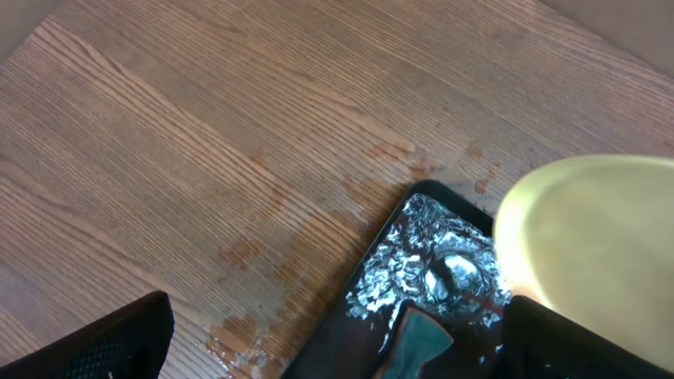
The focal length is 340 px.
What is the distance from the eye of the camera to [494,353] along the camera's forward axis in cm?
35.2

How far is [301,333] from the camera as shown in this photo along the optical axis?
35.7 centimetres

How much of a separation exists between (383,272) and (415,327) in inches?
2.58

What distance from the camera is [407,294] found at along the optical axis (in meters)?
0.363

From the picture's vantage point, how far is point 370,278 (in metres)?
0.366

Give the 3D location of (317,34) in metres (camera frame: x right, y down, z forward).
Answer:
(-0.026, -0.194, 0.424)

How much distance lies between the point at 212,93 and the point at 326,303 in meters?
0.278

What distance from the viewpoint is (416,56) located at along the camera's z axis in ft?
1.373

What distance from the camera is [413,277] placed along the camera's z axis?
36.6 centimetres

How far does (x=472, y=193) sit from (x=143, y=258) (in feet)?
1.216

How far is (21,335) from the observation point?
355 millimetres

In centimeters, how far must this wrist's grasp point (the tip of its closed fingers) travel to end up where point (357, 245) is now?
28.1

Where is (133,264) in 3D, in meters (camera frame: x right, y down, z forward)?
(-0.223, 0.081, 0.369)

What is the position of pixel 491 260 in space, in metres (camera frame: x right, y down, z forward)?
(0.166, 0.076, 0.370)

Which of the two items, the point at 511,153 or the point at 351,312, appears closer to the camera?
the point at 351,312

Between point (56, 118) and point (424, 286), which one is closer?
point (424, 286)

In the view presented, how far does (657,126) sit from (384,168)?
330mm

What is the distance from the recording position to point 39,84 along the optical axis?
408mm

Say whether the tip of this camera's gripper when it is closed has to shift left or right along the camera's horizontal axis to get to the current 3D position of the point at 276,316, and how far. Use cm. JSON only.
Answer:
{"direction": "left", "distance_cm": 6.5}

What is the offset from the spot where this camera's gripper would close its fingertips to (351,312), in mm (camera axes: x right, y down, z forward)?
(14, 94, 264)

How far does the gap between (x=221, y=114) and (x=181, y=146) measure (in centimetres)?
5.9

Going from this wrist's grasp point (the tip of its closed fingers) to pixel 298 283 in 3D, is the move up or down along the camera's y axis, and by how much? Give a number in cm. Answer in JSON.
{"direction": "down", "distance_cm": 6.6}

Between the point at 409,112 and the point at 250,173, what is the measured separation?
19.8cm

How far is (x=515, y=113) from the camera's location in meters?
0.405

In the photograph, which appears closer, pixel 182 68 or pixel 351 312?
pixel 351 312
